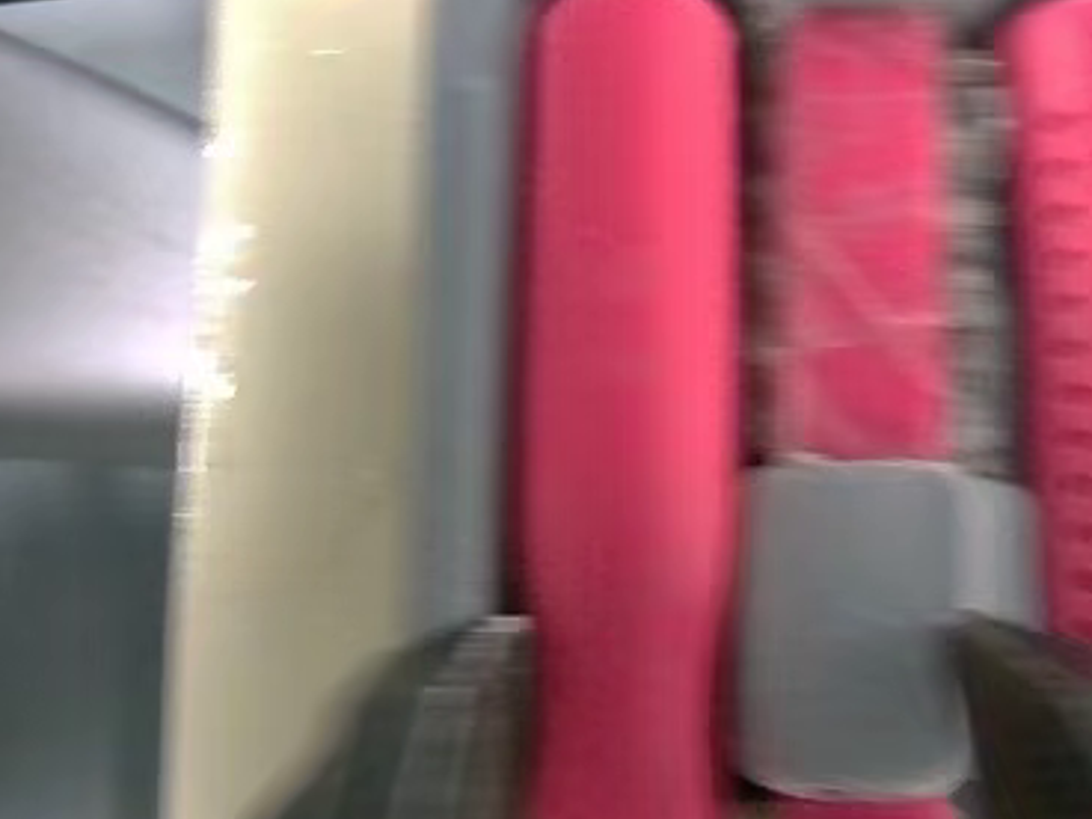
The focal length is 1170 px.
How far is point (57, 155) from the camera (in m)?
0.247
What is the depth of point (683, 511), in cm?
10.6
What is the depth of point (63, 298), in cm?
24.9
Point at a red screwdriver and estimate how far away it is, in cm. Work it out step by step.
Location: (621, 410)
Opposite edges: (535, 630), (722, 630)
Size in pixels = 722 − 535 = 187 px
True size ≈ 1.7 cm
Distance = focal length × true size / size in pixels = 1170 × 1.7 / 187 = 10.6 cm
